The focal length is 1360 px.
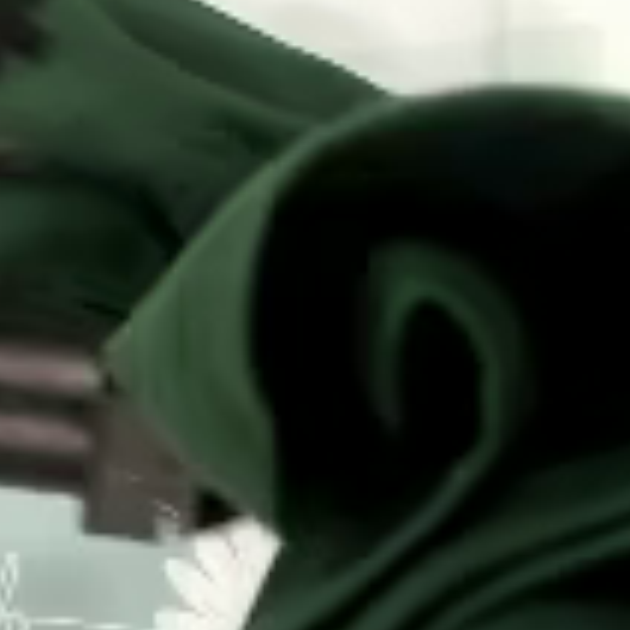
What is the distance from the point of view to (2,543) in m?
0.552

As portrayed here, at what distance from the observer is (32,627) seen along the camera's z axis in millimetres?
544

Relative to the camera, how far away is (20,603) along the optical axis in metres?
0.548

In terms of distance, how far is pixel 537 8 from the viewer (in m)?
0.440

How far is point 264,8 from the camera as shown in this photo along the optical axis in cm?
48.6

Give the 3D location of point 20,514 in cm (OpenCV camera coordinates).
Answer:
(-12.0, 8.1, 54.7)

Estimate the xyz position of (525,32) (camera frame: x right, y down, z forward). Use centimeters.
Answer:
(6.6, -8.8, 44.2)

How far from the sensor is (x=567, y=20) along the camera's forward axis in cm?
43.6

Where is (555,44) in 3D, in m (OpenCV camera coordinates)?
(0.075, -0.084, 0.437)

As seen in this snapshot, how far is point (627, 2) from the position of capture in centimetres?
42.7

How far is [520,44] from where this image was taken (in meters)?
0.443

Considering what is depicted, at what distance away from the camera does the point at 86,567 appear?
531 mm
